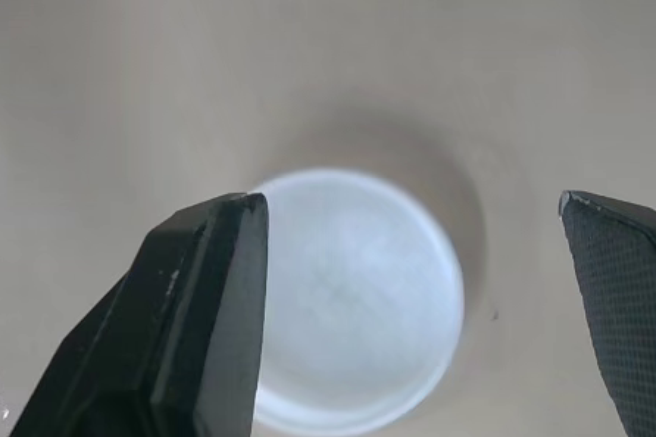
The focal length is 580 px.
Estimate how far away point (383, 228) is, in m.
0.135
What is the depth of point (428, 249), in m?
0.134
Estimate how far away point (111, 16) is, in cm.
14.0
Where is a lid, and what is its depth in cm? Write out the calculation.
Location: (353, 297)
Edge pixels: (357, 172), (360, 432)
Apparent size = sqrt((360 - 357)^2 + (432 - 172)^2) = 260 px
Actual size: about 6.0 cm
Depth = focal length * actual size / apparent size = 580 * 6.0 / 260 = 13.4 cm
